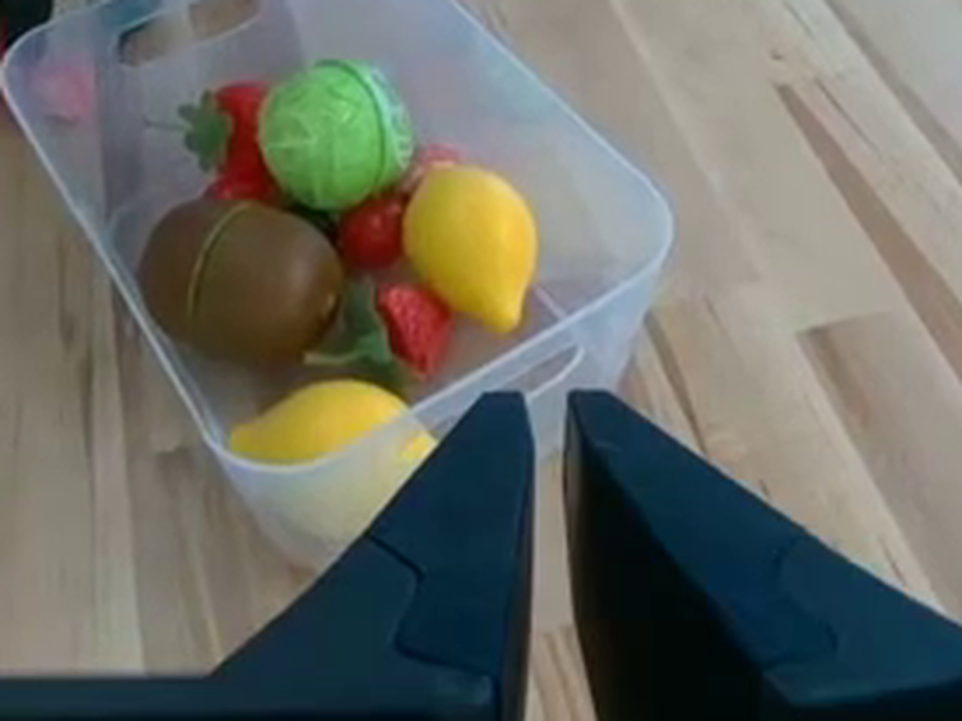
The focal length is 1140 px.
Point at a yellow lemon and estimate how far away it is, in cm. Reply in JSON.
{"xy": [470, 222], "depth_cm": 32.9}
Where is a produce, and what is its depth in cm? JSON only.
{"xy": [236, 264], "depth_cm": 35.3}
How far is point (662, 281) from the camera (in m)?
0.402
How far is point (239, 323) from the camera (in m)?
0.351
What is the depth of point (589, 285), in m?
0.367
